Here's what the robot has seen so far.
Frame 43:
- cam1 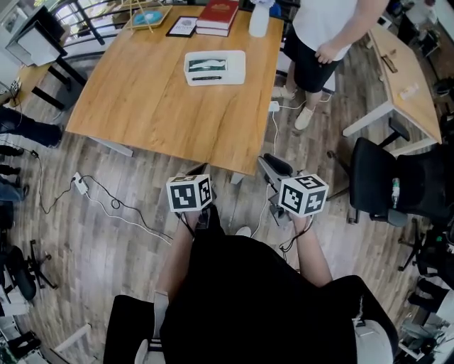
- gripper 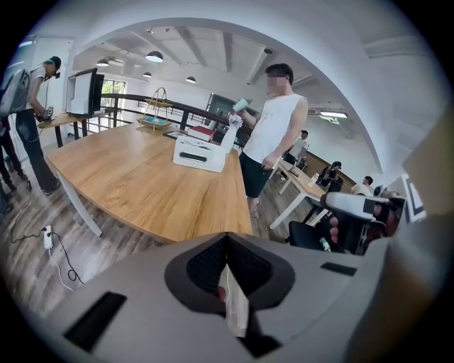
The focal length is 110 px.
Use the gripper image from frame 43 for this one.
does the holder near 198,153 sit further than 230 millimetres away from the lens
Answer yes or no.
Yes.
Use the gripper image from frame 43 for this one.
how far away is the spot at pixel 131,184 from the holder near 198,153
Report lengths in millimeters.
286
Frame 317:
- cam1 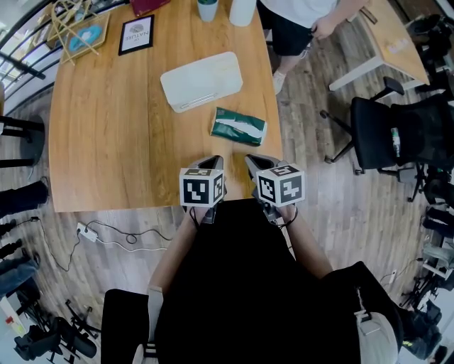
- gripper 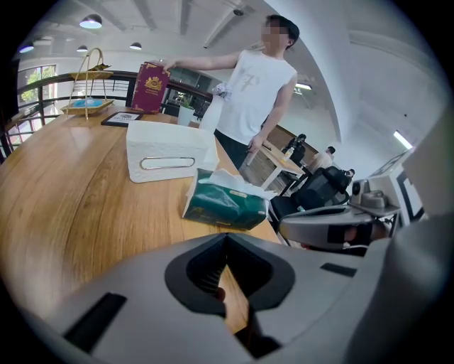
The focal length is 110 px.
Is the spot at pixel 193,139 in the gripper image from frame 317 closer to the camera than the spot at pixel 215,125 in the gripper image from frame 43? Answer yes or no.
Yes.
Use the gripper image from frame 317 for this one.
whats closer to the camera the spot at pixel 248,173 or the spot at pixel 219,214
spot at pixel 219,214
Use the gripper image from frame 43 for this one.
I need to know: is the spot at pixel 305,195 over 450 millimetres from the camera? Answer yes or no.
Yes.
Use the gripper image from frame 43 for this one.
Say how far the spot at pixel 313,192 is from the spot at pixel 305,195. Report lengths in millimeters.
140
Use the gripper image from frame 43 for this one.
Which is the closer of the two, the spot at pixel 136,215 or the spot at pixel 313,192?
spot at pixel 136,215
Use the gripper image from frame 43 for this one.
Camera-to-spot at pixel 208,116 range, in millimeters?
1103
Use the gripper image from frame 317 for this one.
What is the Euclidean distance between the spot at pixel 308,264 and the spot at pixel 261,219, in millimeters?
174
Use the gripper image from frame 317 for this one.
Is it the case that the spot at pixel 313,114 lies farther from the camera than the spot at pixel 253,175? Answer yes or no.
Yes.
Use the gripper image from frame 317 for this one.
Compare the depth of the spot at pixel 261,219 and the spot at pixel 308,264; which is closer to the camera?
spot at pixel 308,264
